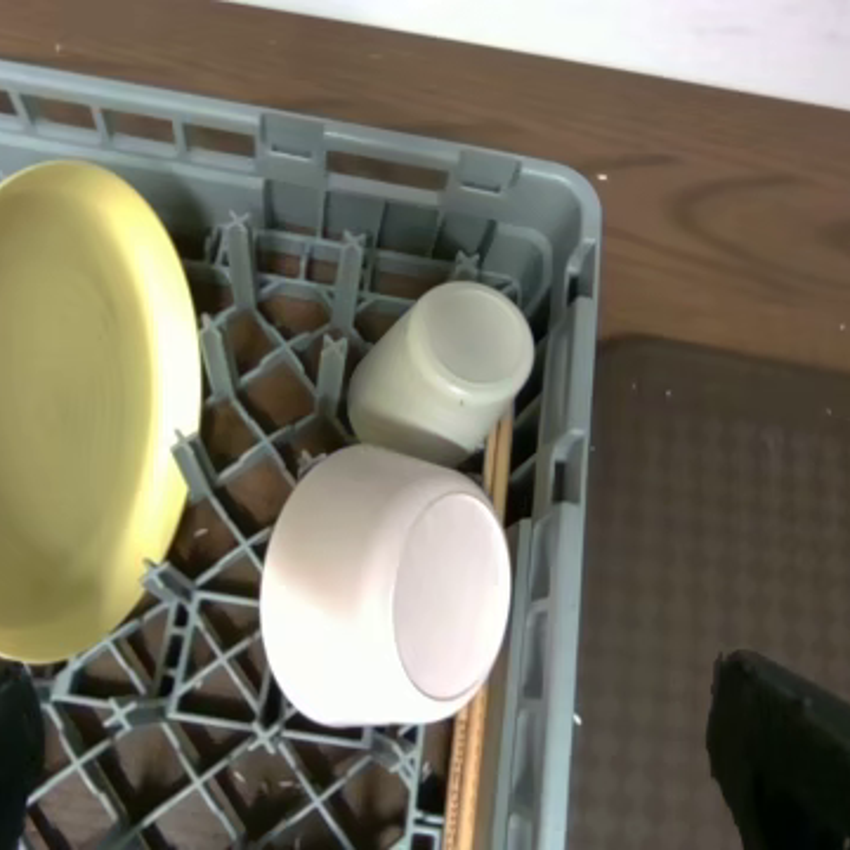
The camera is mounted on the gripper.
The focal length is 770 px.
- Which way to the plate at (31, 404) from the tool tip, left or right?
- Left
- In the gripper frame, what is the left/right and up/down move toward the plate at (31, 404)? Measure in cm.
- 12.7 cm to the left; 4.9 cm down
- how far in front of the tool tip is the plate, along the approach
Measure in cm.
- 19.5 cm
